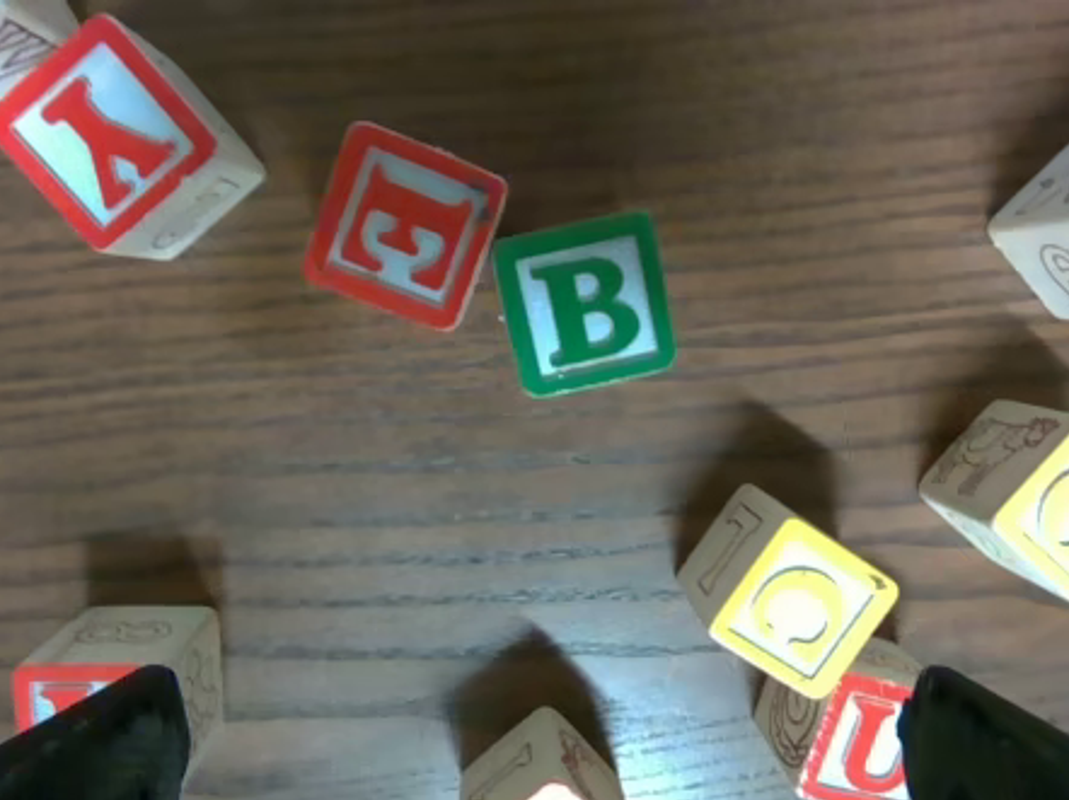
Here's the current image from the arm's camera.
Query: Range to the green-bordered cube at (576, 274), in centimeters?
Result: 14.4 centimeters.
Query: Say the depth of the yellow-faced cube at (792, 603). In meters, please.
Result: 0.158 meters.
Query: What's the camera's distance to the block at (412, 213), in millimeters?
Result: 141 millimeters.
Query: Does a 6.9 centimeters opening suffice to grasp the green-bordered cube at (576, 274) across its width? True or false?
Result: True.
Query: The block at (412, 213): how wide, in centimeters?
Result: 3.0 centimeters.
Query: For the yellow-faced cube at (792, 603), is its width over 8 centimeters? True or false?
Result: False.
